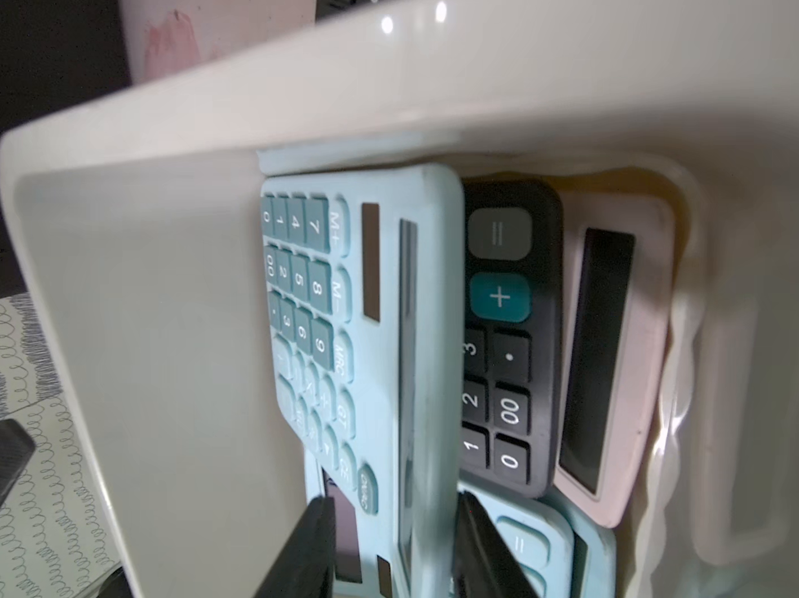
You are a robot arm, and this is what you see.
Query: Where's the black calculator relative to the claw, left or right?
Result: right
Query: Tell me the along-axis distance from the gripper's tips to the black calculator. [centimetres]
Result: 6.2
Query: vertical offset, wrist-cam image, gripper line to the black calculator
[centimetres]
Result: up 0.8
